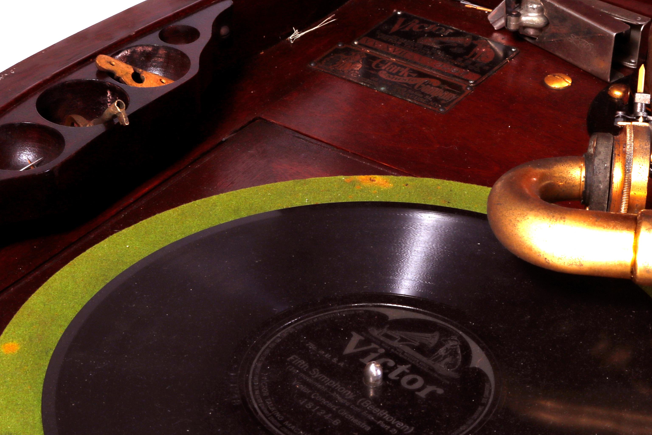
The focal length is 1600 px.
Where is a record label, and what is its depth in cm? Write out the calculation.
Pixel: (358, 408)
Edge pixels: (245, 379), (493, 384)
Apparent span = sqrt((493 - 245)^2 + (384 - 379)^2) = 248 px
True span ≈ 9.6 cm
Depth = focal length * true span / apparent span = 1600 * 9.6 / 248 = 61.9 cm
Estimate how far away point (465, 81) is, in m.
0.846
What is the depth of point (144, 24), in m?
0.804
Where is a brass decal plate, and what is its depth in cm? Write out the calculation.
Pixel: (393, 77)
Edge pixels: (322, 56), (465, 95)
Apparent span = sqrt((465 - 322)^2 + (95 - 56)^2) = 148 px
True span ≈ 7.8 cm
Depth = focal length * true span / apparent span = 1600 * 7.8 / 148 = 84.3 cm
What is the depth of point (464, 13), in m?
0.910
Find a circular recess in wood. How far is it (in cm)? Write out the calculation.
Pixel: (79, 100)
Edge pixels: (36, 106), (126, 92)
Apparent span = sqrt((126 - 36)^2 + (106 - 92)^2) = 91 px
True span ≈ 4.4 cm
Depth = focal length * true span / apparent span = 1600 * 4.4 / 91 = 77.4 cm
